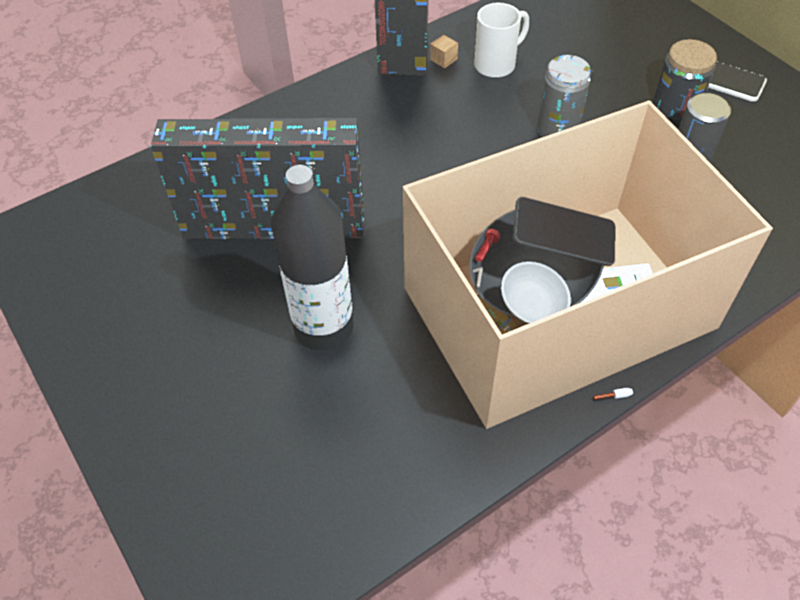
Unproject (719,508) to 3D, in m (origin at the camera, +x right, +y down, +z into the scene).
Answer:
(0.738, 0.482, 1.889)

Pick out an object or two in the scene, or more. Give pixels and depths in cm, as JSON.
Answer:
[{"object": "bowl", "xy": [534, 292], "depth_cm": 105.6}, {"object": "box", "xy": [250, 169], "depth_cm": 116.9}]

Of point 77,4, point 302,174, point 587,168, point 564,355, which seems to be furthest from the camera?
point 77,4

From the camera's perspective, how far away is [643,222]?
1260 mm

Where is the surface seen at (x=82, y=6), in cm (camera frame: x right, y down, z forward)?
(-119.0, -110.0, 306.3)

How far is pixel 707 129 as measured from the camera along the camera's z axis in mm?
1277

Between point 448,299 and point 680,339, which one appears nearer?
point 448,299

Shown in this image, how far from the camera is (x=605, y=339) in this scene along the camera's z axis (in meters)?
1.040

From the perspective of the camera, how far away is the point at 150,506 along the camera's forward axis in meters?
1.038

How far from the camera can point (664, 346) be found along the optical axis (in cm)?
114.6

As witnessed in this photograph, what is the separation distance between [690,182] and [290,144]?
551mm

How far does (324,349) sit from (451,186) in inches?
11.59

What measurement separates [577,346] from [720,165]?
55.3 cm

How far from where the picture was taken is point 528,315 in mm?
1037

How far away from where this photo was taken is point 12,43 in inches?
115.71

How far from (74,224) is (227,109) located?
148.9 centimetres

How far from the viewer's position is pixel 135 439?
3.585 feet

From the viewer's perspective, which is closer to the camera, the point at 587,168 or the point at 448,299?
the point at 448,299
